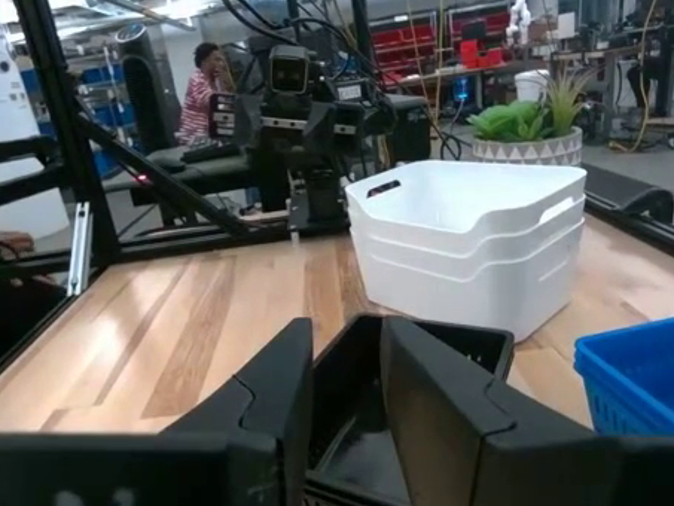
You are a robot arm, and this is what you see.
Where along the depth axis is the point at x=304, y=84, counting from the camera? A rough figure will do. Say it as you would aloud.
Answer:
Twenty-three inches.
how far away is the point at x=408, y=33 from the camera in this shot
A rough figure will do. Say it as you would aloud.
Answer:
One hundred fifty-nine inches.
what is distance of the point at x=609, y=276 to the camera
A rough figure will do. Say it as you would aloud.
Answer:
Twenty inches.
Using depth, how far is the point at x=646, y=40 from the point at x=304, y=84? A rough figure will do. Say it as you would aloud.
Answer:
One hundred seventy-three inches.
